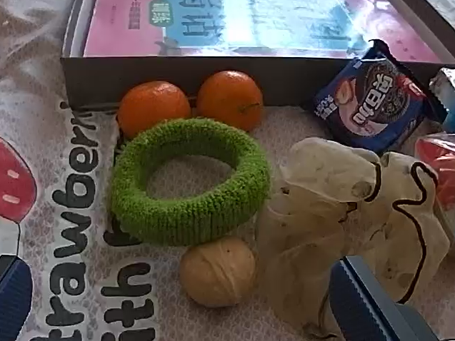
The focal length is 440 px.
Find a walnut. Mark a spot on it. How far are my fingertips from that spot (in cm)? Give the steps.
Where the fingertips would meet: pixel (183, 257), depth: about 13.1 cm
Walnut: pixel (217, 271), depth: about 17.6 cm
Forward = object depth - fingertip depth = 17.6 - 13.1 = 4.5 cm
Right of the fingertips: about 1.4 cm
Down from the fingertips: about 1.8 cm
Distance = sqrt(forward^2 + right^2 + down^2) = sqrt(4.5^2 + 1.4^2 + 1.8^2) = 5.0 cm
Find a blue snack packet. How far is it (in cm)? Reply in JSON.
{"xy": [374, 103], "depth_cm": 23.8}
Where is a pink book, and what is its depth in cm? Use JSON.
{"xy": [135, 11], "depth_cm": 35.8}
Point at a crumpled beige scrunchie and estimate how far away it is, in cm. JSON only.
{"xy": [342, 217], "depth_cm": 17.8}
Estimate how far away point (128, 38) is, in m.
0.323
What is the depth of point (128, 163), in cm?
21.5
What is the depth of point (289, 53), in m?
0.316
